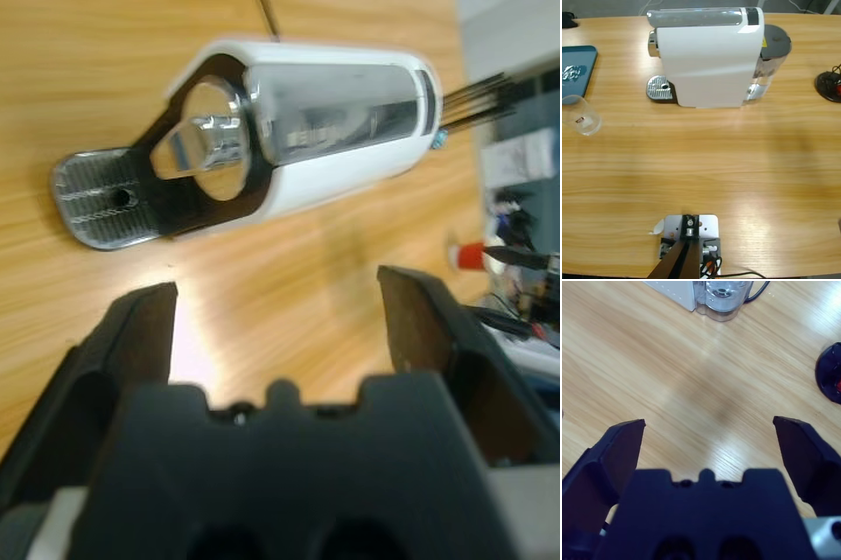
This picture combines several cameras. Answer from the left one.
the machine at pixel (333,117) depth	22.2 cm
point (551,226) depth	242.3 cm
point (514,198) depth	249.7 cm
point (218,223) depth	26.3 cm
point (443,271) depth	82.4 cm
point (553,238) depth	243.6 cm
